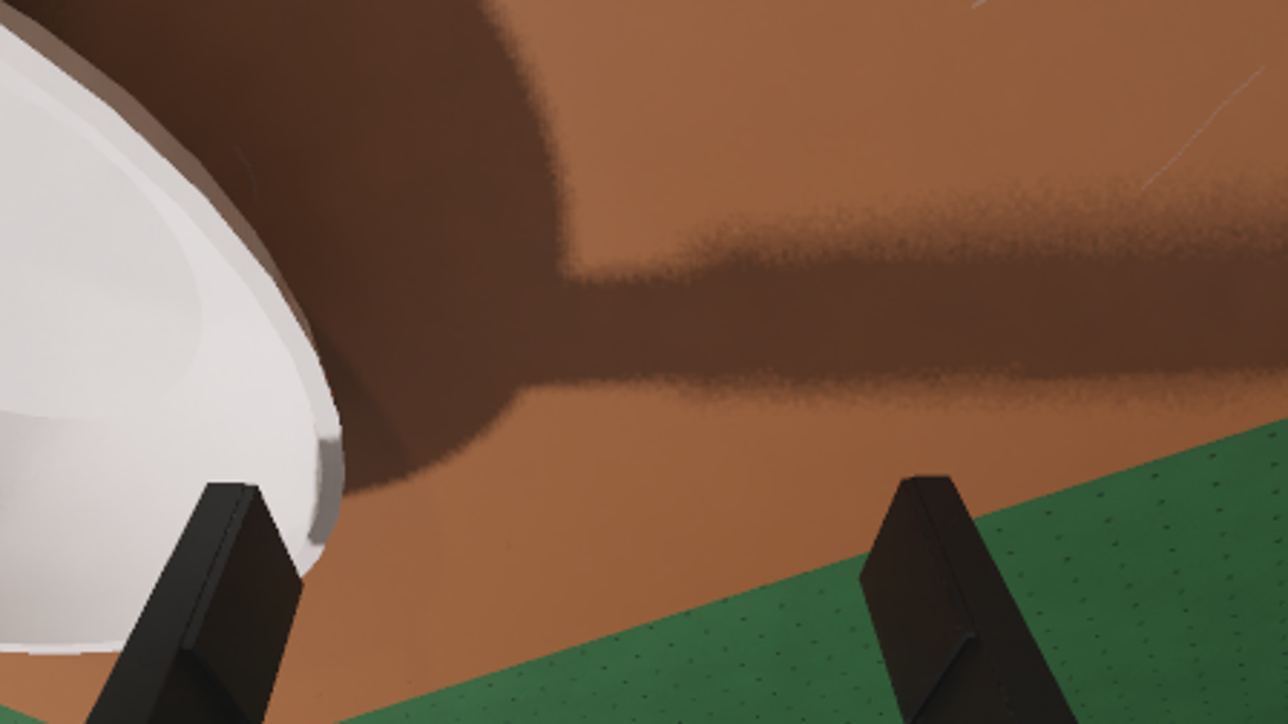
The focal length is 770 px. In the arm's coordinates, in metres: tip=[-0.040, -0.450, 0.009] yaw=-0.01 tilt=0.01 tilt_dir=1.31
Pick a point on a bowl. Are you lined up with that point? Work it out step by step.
Bowl: at (56, 334)
Where the gripper would land: (581, 344)
Error right in the picture ≈ -0.087 m
Error up in the picture ≈ 0.005 m
Picture right, in the arm's axes = (cos(yaw), sin(yaw)) = (cos(-0.01), sin(-0.01)) = (1.000, -0.010)
Picture up, in the arm's axes = (-sin(yaw), cos(yaw)) = (0.010, 1.000)
Move = error right · picture right + error up · picture up = -0.087 · (1.000, -0.010) + 0.005 · (0.010, 1.000) = (-0.087, 0.006) m
New position = tip + move = (-0.040, -0.450) + (-0.087, 0.006) = (-0.127, -0.444) m
Length of the move = √((-0.087)² + 0.006²) = 0.087 m
Lined up (within 0.02 m)? 0.087 ≥ 0.02, so no
